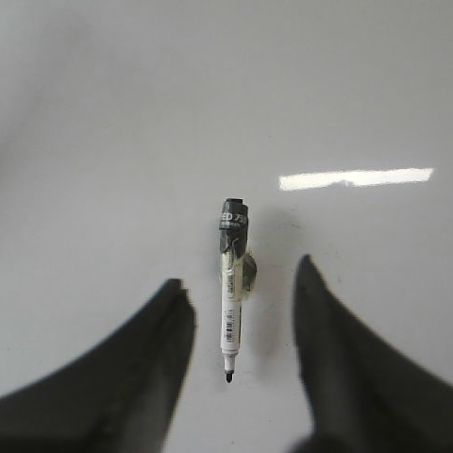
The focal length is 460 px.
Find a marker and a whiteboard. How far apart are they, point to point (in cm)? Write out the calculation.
Marker: at (230, 288), depth ≈ 33.8 cm
Whiteboard: at (396, 85), depth ≈ 36.8 cm
Difference across the image ≈ 20.3 cm
Depth difference = 36.8 − 33.8 = 3.0 cm
Straight-line distance = √(difference across the image² + depth difference²) = √(20.3² + 3.0²) = 20.5 cm
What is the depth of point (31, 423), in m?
0.06
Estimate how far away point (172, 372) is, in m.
0.10
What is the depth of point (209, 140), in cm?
37.0
